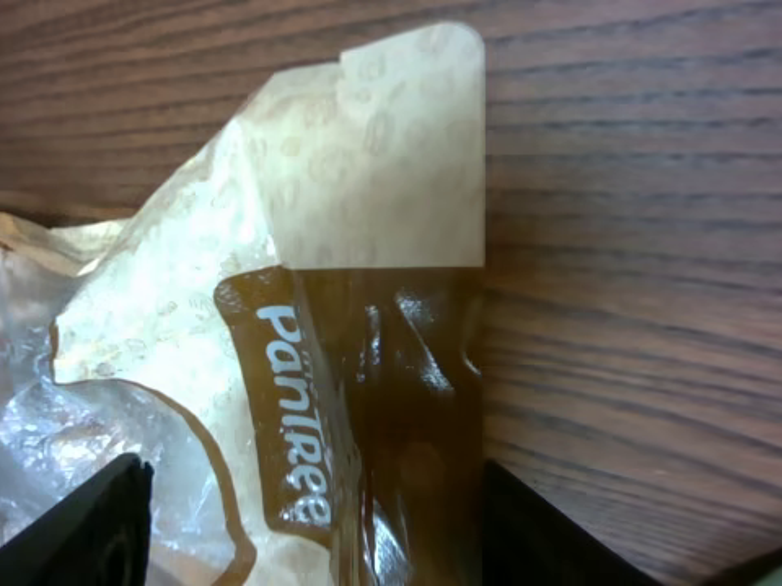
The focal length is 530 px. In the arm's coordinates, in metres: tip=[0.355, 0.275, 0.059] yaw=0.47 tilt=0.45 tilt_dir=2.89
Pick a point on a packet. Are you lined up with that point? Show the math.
Packet: pixel (222, 334)
Where the gripper would land: (397, 380)
Offset right in the image: about -0.039 m
Offset up in the image: about 0.018 m
Image right, in the arm's axes = (cos(yaw), sin(yaw)) = (cos(0.47), sin(0.47)) = (0.892, 0.453)
Image up, in the arm's axes = (-sin(yaw), cos(yaw)) = (-0.453, 0.892)
Move = offset right * image right + offset up * image up = -0.039 * (0.892, 0.453) + 0.018 * (-0.453, 0.892) = (-0.043, -0.002) m
New position = tip + move = (0.355, 0.275) + (-0.043, -0.002) = (0.312, 0.273) m
Distance to move = sqrt((-0.043)^2 + (-0.002)^2) = 0.043 m
Lined up (within 0.02 m)? 0.043 >= 0.02, so no
